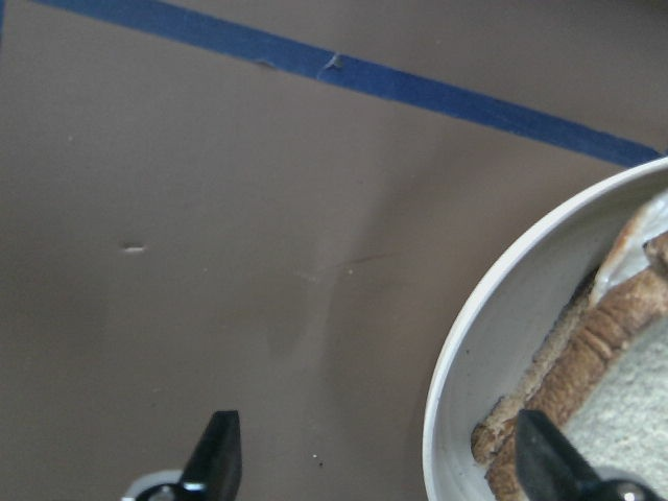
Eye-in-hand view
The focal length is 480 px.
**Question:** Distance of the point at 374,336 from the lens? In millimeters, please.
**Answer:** It's 187 millimeters away.

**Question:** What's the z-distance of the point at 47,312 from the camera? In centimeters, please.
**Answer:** I'd say 16.2 centimeters.

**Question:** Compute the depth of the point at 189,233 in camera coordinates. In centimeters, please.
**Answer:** That's 16.3 centimeters.

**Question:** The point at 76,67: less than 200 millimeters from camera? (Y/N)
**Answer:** Y

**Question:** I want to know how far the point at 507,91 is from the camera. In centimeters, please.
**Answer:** That's 16.9 centimeters.

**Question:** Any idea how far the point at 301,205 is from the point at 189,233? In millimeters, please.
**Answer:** Just about 39 millimeters.

